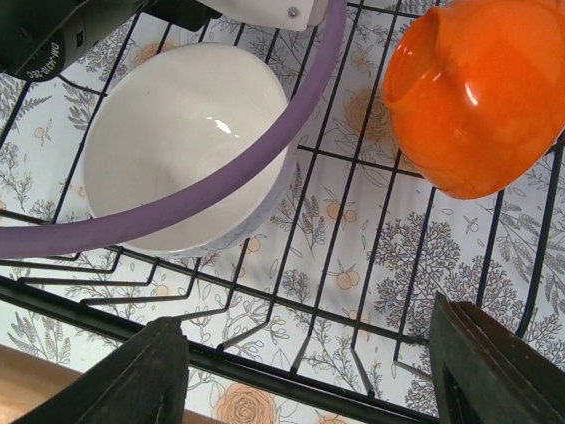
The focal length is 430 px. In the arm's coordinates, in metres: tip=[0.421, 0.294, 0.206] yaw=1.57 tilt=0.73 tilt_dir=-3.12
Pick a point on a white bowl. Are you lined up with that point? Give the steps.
White bowl: at (199, 101)
Going straight down, the gripper lands at: (315, 323)
Gap right in the picture ≈ -0.067 m
Gap up in the picture ≈ 0.127 m
Picture right, in the arm's axes = (cos(yaw), sin(yaw)) = (cos(1.57), sin(1.57)) = (0.001, 1.000)
Picture up, in the arm's axes = (-sin(yaw), cos(yaw)) = (-1.000, 0.001)
Move = gap right * picture right + gap up * picture up = -0.067 * (0.001, 1.000) + 0.127 * (-1.000, 0.001) = (-0.127, -0.067) m
Goal = tip + move = (0.421, 0.294) + (-0.127, -0.067) = (0.294, 0.227) m
Length of the move = sqrt((-0.127)^2 + (-0.067)^2) = 0.144 m
Lined up (within 0.02 m)? 0.144 >= 0.02, so no
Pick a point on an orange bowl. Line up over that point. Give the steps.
Orange bowl: at (490, 64)
Going straight down, the gripper lands at: (315, 323)
Gap right in the picture ≈ 0.080 m
Gap up in the picture ≈ 0.113 m
Picture right, in the arm's axes = (cos(yaw), sin(yaw)) = (cos(1.57), sin(1.57)) = (0.001, 1.000)
Picture up, in the arm's axes = (-sin(yaw), cos(yaw)) = (-1.000, 0.001)
Move = gap right * picture right + gap up * picture up = 0.080 * (0.001, 1.000) + 0.113 * (-1.000, 0.001) = (-0.113, 0.080) m
Goal = tip + move = (0.421, 0.294) + (-0.113, 0.080) = (0.308, 0.374) m
Length of the move = sqrt((-0.113)^2 + 0.080^2) = 0.138 m
Lined up before moving (within 0.02 m)? 0.138 >= 0.02, so no
